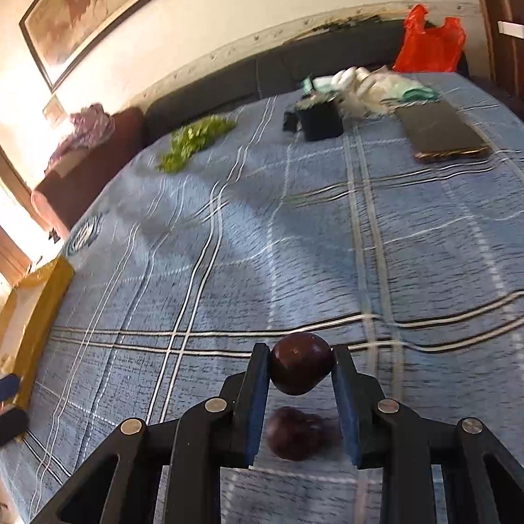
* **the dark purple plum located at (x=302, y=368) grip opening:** 2.8 cm
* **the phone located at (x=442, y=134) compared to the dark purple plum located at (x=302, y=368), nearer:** the dark purple plum
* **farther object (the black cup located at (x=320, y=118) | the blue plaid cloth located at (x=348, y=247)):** the black cup
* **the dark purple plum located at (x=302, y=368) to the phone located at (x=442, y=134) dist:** 27.4 cm
